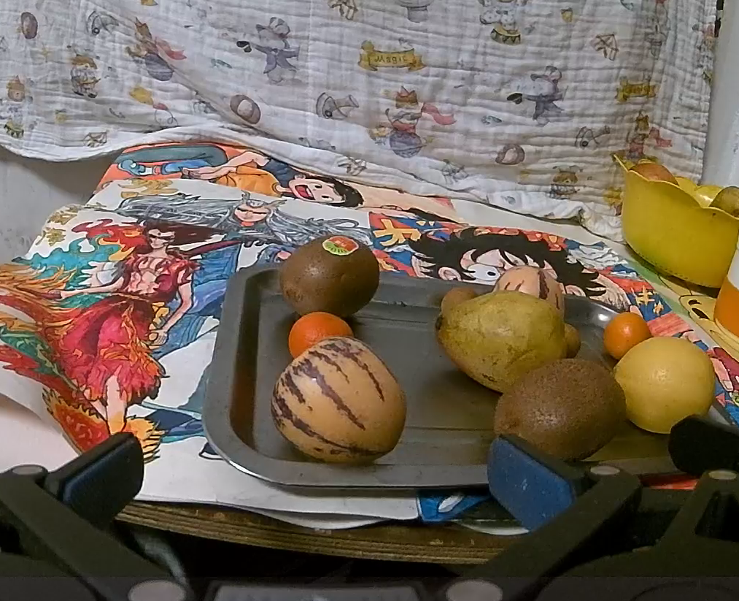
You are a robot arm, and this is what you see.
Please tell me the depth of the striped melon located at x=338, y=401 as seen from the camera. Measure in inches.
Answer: Close to 7.7 in.
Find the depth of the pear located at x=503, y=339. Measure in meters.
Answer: It's about 0.273 m away.
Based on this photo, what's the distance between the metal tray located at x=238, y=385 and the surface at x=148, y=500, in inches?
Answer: approx 2.8 in
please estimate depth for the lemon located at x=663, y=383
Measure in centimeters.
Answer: I'd say 25.8 cm.
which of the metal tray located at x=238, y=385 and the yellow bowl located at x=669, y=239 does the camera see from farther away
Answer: It would be the yellow bowl.
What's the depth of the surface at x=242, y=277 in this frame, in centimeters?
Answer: Roughly 33.7 cm.
